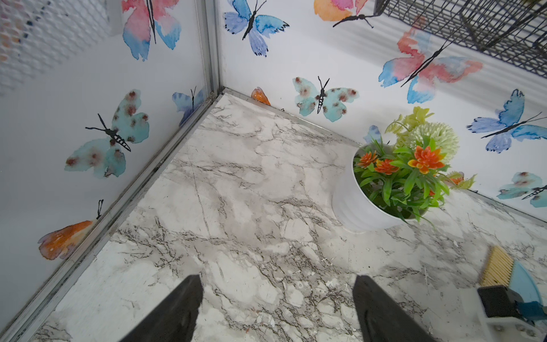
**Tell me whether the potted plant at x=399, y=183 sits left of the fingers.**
No.

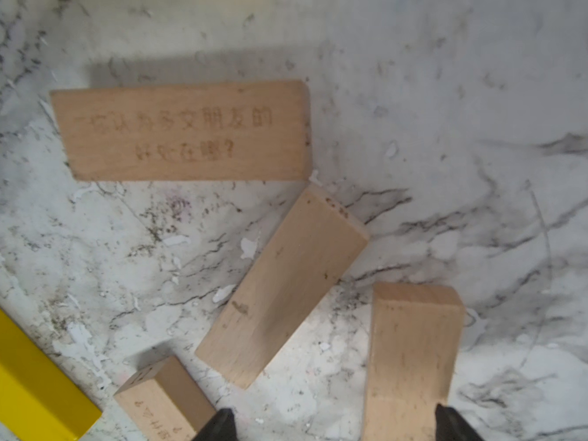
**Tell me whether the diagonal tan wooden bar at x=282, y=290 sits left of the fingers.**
Yes.

